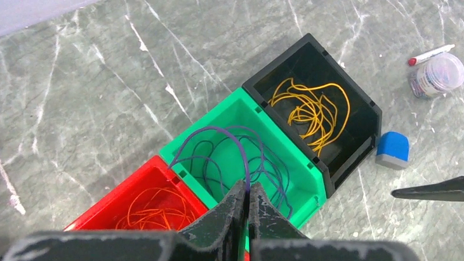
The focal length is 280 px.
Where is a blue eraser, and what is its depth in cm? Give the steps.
Location: (393, 147)
Edge pixels: (390, 167), (396, 132)
Size in the image = sqrt((396 - 390)^2 + (167 - 132)^2) = 36 px
Physical size: about 5.6 cm
Depth = focal length * physical size / size in the image = 280 * 5.6 / 36 = 43.6 cm
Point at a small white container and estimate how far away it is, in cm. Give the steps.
Location: (438, 76)
Edge pixels: (428, 60), (445, 93)
Size in the image = sqrt((445 - 428)^2 + (93 - 60)^2) = 37 px
Physical size: about 5.7 cm
Depth = focal length * physical size / size in the image = 280 * 5.7 / 37 = 43.1 cm
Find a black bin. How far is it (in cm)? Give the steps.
Location: (305, 63)
Edge pixels: (278, 56), (360, 161)
Size in the image = sqrt((360 - 278)^2 + (161 - 56)^2) = 133 px
Physical size: about 18.0 cm
Depth = focal length * physical size / size in the image = 280 * 18.0 / 133 = 37.9 cm
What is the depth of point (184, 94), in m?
0.387
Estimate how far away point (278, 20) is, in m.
0.440
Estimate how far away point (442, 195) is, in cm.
22.7
